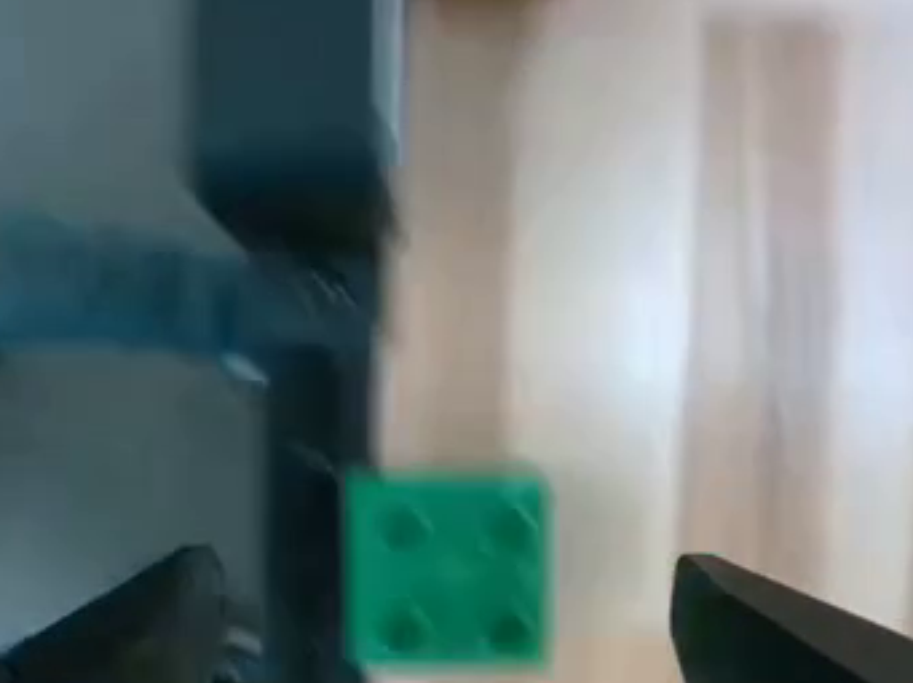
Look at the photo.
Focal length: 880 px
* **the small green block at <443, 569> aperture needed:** 3.3 centimetres
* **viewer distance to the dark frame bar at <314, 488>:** 15.6 centimetres
